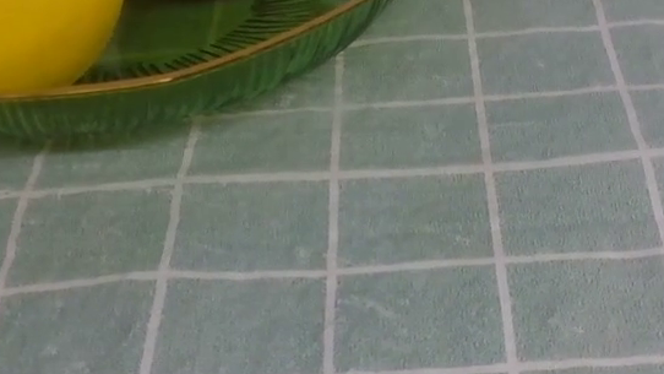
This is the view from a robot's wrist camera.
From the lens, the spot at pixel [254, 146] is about 36.4 cm away.
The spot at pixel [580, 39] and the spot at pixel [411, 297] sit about 13.9 cm from each other.
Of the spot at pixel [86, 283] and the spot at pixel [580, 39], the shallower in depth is the spot at pixel [86, 283].
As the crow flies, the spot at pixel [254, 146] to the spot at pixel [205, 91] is 2.8 cm.
